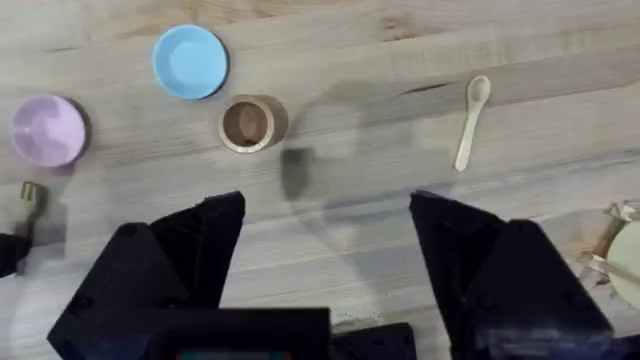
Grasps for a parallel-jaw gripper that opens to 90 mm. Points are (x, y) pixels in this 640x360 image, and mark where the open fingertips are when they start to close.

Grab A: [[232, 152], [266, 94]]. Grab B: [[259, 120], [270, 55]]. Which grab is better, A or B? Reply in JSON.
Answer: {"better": "A", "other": "slips"}

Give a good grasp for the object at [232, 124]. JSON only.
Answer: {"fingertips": [[250, 161], [258, 88]]}

